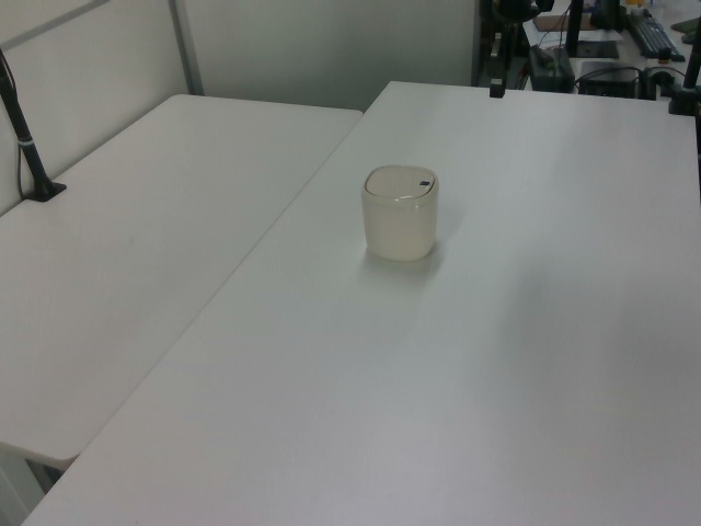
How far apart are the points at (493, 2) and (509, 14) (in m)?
0.03
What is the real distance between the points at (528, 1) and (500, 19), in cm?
4.5
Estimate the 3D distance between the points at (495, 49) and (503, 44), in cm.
1.5
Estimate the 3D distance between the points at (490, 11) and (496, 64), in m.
0.07
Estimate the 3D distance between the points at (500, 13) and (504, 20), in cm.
1.1
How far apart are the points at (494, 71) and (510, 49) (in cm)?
3.9
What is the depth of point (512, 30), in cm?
100.3
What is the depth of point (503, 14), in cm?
94.8
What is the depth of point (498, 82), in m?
1.04
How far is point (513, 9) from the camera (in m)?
0.94
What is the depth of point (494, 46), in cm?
97.1
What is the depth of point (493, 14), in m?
0.95
